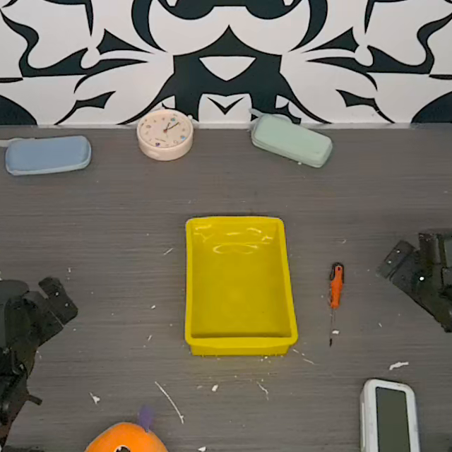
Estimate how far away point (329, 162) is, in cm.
115.8
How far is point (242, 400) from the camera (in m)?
0.857
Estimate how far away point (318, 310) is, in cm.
94.8
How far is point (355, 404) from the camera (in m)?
0.842
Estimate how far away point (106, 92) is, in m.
1.211
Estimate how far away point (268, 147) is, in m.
1.184
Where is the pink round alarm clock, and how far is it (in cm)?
(164, 135), 118.5 cm
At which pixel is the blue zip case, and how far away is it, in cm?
(47, 153), 115.1 cm
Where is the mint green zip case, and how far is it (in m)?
(299, 143), 1.183 m
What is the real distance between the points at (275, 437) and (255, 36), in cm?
74.8
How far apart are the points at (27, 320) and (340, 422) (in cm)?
51.1
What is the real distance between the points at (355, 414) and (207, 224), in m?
0.401
